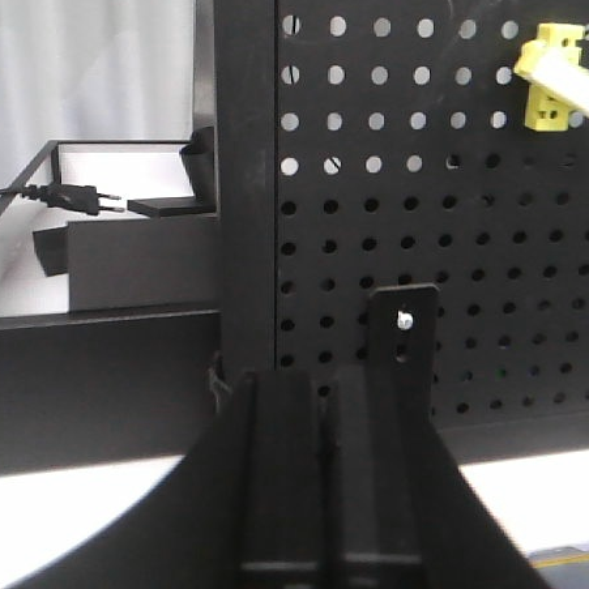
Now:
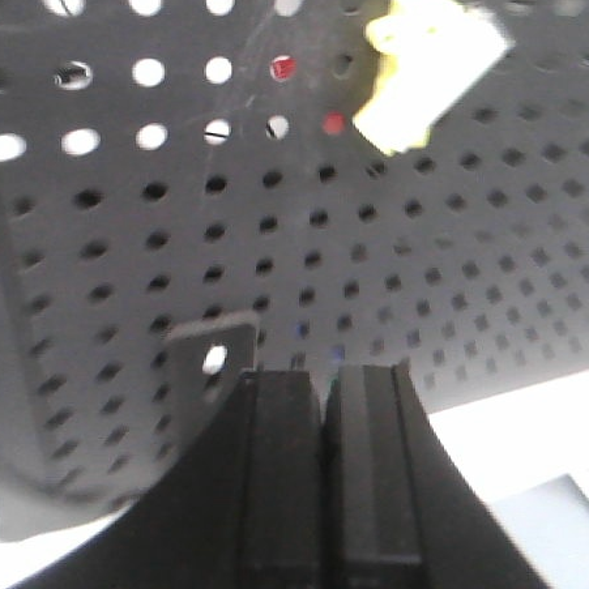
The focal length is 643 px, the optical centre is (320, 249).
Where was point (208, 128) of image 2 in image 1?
[412, 118]
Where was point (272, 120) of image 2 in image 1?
[455, 115]
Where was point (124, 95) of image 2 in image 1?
[362, 91]
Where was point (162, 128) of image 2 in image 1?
[383, 116]
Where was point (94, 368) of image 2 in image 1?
[318, 316]
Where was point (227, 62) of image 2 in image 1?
[427, 70]
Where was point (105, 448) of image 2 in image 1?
hidden
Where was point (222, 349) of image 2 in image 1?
[410, 316]
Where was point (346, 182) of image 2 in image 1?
[508, 170]
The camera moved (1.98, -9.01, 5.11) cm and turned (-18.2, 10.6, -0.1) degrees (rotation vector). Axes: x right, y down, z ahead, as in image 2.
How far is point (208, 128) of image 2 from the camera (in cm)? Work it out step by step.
In image 1: (412, 118)
Lens distortion: small
Corrected for the turn = (412, 118) rotated by (18.2, -10.6, 0.1) degrees = (296, -116)
Disparity in y = -116 - 128 = -244 px
Pixels from centre = -116 - 249 = -365 px
Depth = (focal length · move down - pixels from centre · move ahead) / disparity = (643 · (-9.01) - (-365) · 5.11) / (-244) = (-5793.43 - (-1865.15)) / (-244) = -3928.28 / (-244) = 16.1 cm
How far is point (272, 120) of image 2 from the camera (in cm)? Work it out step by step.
In image 1: (455, 115)
Lens distortion: small
Corrected for the turn = (455, 115) rotated by (18.2, -10.6, 0.1) degrees = (343, -116)
Disparity in y = -116 - 120 = -236 px
Pixels from centre = -116 - 249 = -365 px
Depth = (focal length · move down - pixels from centre · move ahead) / disparity = (643 · (-9.01) - (-365) · 5.11) / (-236) = (-5793.43 - (-1865.15)) / (-236) = -3928.28 / (-236) = 16.6 cm
